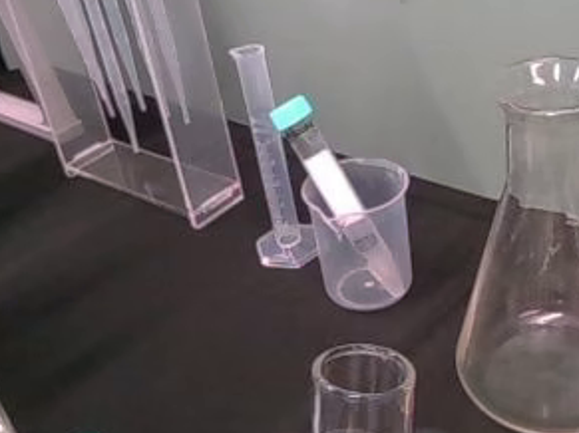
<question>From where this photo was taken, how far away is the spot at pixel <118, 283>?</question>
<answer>49.6 cm from the camera.</answer>
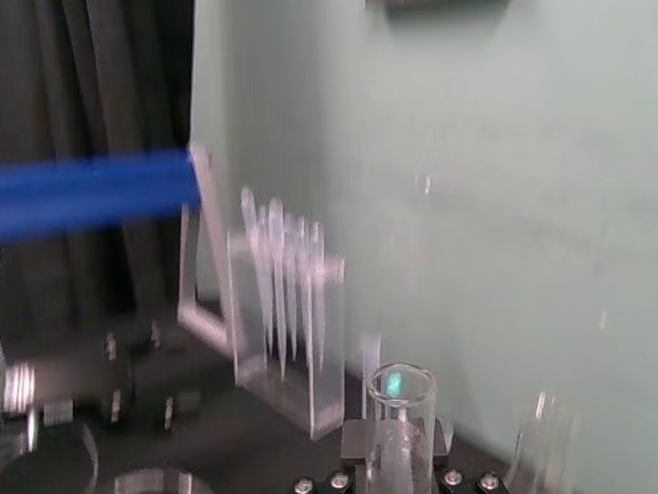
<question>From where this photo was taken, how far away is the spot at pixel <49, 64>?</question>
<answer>100.3 cm from the camera.</answer>
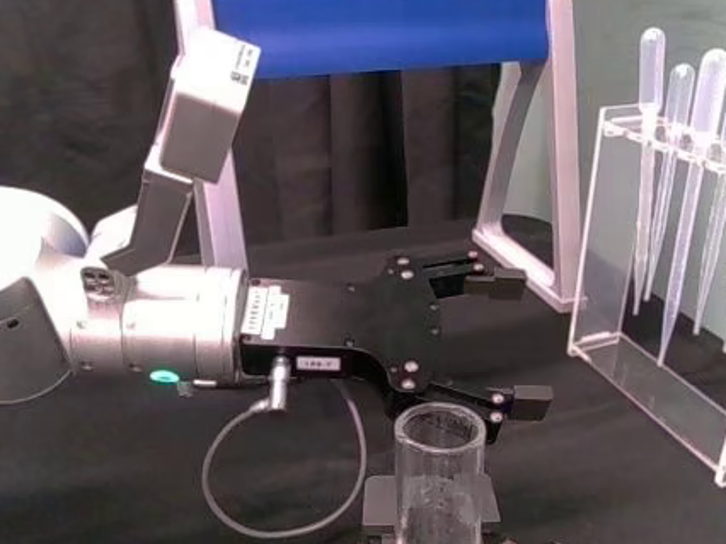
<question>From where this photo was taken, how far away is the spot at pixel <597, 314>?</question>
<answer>51.7 cm from the camera.</answer>
